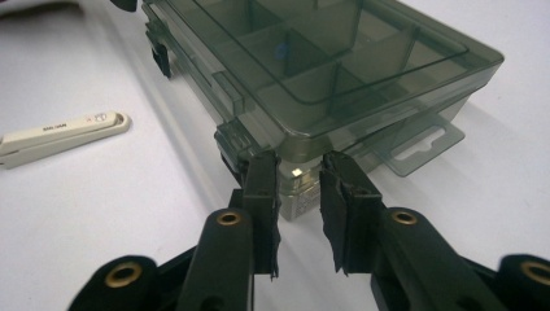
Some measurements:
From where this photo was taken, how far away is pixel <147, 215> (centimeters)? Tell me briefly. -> The camera is separated from pixel <147, 215> by 14.2 cm.
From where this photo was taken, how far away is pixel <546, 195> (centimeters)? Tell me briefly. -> The camera is separated from pixel <546, 195> by 14.5 cm.
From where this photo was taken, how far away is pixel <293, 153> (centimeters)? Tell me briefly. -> The camera is separated from pixel <293, 153> by 9.3 cm.
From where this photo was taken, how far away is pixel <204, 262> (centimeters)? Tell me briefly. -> The camera is separated from pixel <204, 262> by 5.6 cm.
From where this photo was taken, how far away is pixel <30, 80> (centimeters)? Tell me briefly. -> The camera is separated from pixel <30, 80> by 21.2 cm.
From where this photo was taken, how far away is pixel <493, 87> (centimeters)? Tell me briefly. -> The camera is separated from pixel <493, 87> by 19.5 cm.
